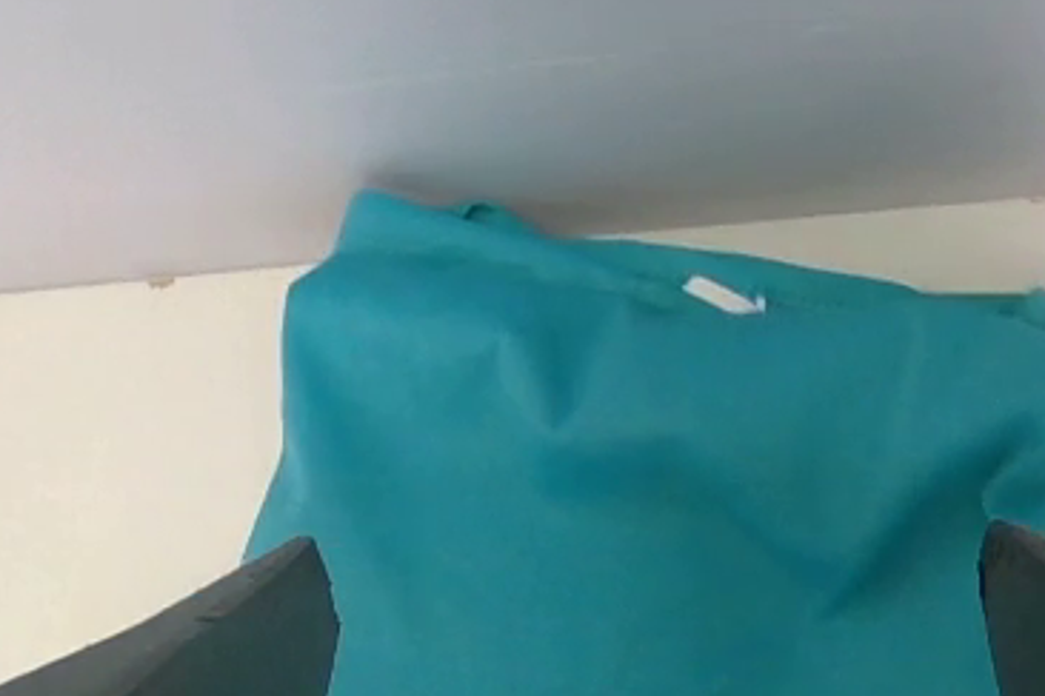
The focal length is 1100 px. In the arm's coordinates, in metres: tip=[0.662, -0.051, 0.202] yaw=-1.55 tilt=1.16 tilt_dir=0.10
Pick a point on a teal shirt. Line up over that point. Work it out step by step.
Teal shirt: at (666, 443)
Going straight down, the gripper lands at: (765, 633)
Error right in the image ~ -0.025 m
Error up in the image ~ 0.048 m
Image right, in the arm's axes = (cos(yaw), sin(yaw)) = (cos(-1.55), sin(-1.55)) = (0.021, -1.000)
Image up, in the arm's axes = (-sin(yaw), cos(yaw)) = (1.000, 0.021)
Move = error right * image right + error up * image up = -0.025 * (0.021, -1.000) + 0.048 * (1.000, 0.021) = (0.047, 0.026) m
Goal = tip + move = (0.662, -0.051) + (0.047, 0.026) = (0.709, -0.025) m
Length of the move = sqrt(0.047**2 + 0.026**2) = 0.054 m
Lined up before moving (within 0.02 m)? 0.054 >= 0.02, so no
